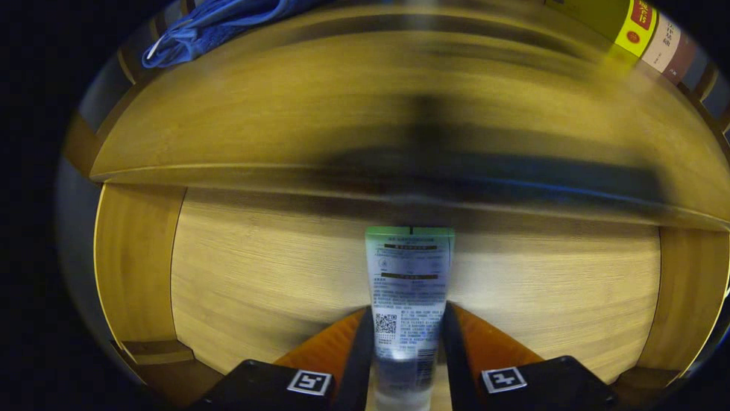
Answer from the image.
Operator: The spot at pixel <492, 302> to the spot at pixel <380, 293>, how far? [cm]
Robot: 6.6 centimeters
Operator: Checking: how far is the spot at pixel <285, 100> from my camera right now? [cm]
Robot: 13.5 centimeters
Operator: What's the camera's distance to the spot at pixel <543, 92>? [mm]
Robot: 102 millimeters
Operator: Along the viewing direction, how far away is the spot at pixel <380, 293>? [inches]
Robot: 4.8 inches
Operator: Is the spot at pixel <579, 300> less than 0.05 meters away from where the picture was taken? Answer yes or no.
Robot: no
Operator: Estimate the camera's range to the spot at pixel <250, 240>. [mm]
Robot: 146 millimeters
